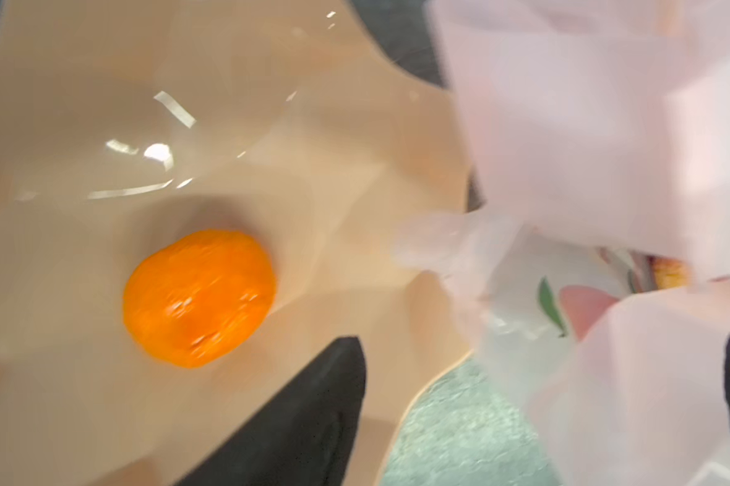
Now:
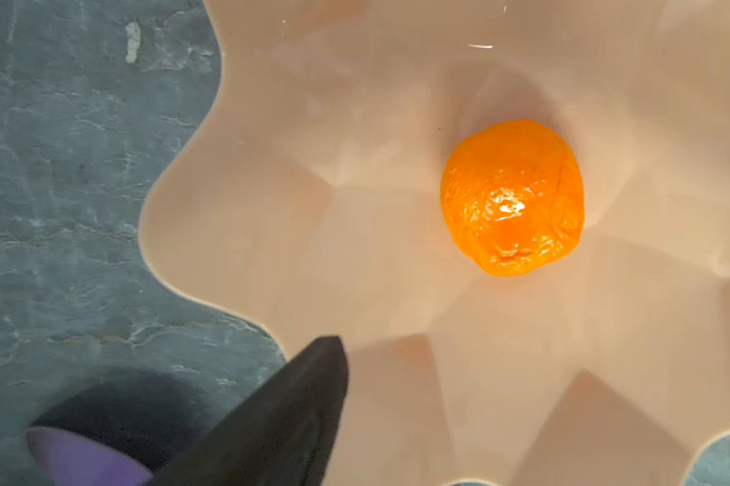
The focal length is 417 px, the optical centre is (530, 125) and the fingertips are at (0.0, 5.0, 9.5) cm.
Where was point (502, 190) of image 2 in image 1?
[172, 294]
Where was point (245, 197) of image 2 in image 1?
out of view
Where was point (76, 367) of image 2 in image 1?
out of view
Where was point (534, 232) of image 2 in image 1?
[214, 314]
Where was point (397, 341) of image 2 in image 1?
[117, 472]
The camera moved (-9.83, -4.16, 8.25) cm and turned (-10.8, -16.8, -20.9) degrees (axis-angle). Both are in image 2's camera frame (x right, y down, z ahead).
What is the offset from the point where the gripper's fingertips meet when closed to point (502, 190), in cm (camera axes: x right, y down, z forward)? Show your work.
In image 1: (172, 294)
Lens distortion: small
With the camera's turn undone = (172, 294) rotated by (10.8, 16.8, 20.9) degrees = (335, 98)
Shift in x = 335 - 502 = -167 px
Pixels from centre = 335 - 530 = -195 px
Depth = (focal length * move right - pixels from centre * move ahead) / shift = (417 * (-9.83) - (-195) * 8.25) / (-167) = (-4099.11 - (-1608.75)) / (-167) = -2490.36 / (-167) = 14.9 cm
Right of the camera = (x - centre x) * depth / focal length = (502 - 530) * 14.9 / 417 = -1.0 cm
Down from the camera = (y - centre y) * depth / focal length = (190 - 125) * 14.9 / 417 = 2.3 cm
Offset = (right, down, depth) - fingertips = (-1.0, 2.3, 14.9) - (0.0, 5.0, 9.5) = (-1.0, -2.7, 5.4) cm
Between the fingers? no
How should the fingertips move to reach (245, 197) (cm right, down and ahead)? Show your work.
In image 1: out of view, so can't triangulate
Depth by eye ~ 14.4 cm
Right of the camera = (x - centre x) * depth / focal length = (245 - 530) * 14.4 / 417 = -9.8 cm
Down from the camera = (y - centre y) * depth / focal length = (197 - 125) * 14.4 / 417 = 2.5 cm
Offset = (right, down, depth) - fingertips = (-9.8, 2.5, 14.4) - (0.0, 5.0, 9.5) = (-9.8, -2.5, 4.9) cm
Between the fingers? no
